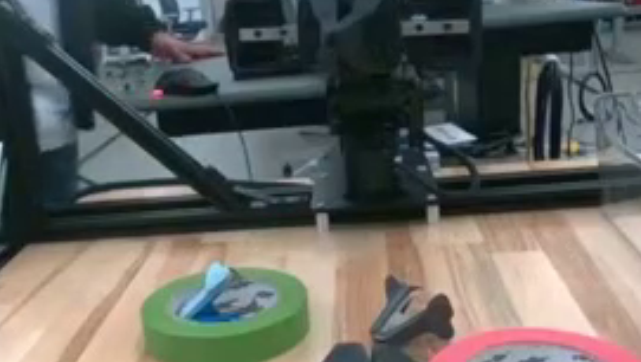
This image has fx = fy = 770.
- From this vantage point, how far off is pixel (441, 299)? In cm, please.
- Its depth is about 50.7cm.
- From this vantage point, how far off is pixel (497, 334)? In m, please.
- Around 0.459m.
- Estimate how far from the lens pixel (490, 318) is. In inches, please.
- Roughly 21.0in.
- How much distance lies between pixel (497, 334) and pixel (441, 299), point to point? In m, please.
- 0.057m
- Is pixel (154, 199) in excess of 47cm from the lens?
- Yes.
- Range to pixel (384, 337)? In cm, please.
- Depth: 48.9cm.
